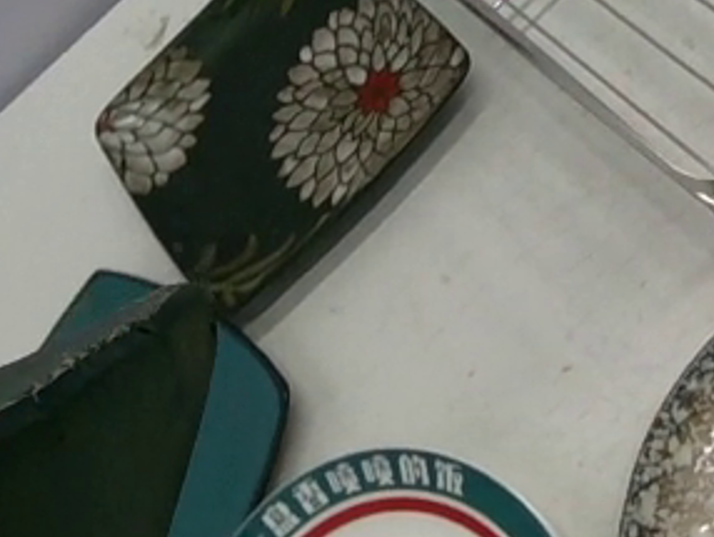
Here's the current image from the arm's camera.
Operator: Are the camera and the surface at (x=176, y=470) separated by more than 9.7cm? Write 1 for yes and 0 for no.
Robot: 1
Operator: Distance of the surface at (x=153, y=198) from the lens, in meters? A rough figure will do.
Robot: It's roughly 0.59m from the lens.
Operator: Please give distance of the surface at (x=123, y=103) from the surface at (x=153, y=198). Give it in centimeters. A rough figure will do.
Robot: approx 7cm
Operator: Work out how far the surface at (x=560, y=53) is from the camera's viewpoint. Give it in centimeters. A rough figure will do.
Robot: Roughly 50cm.
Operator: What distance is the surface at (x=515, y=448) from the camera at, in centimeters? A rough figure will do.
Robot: Maybe 44cm.
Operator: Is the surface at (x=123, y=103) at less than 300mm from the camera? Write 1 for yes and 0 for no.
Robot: 0
